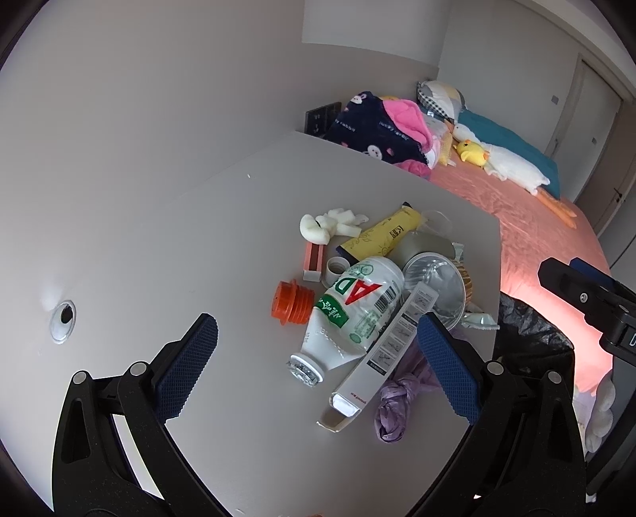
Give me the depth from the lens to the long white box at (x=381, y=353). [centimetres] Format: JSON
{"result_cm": 19.2}
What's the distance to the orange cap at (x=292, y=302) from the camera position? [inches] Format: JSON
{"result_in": 8.1}
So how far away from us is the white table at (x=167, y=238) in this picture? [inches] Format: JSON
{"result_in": 11.2}
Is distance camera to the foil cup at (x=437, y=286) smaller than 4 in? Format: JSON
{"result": false}
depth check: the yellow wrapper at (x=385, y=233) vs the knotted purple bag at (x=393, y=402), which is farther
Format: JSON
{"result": "yellow wrapper"}
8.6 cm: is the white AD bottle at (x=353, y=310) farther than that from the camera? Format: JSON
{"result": true}
